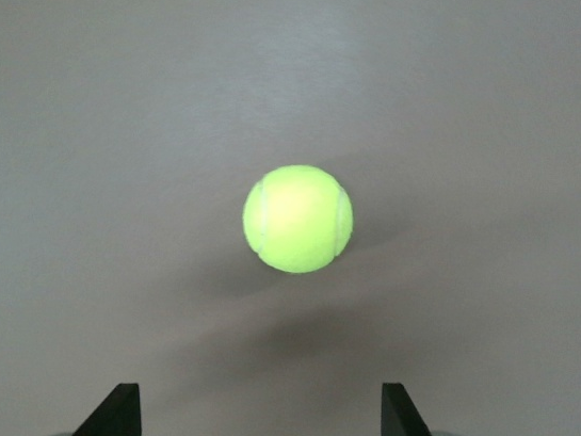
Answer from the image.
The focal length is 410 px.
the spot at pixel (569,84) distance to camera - 259 mm.
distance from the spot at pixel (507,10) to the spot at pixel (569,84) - 60 mm.
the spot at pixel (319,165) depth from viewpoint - 265 mm.
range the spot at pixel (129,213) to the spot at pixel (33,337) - 112 mm.
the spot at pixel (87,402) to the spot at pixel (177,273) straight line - 115 mm.
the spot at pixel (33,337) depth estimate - 278 mm.
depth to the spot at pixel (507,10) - 253 mm.
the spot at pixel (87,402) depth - 283 mm.
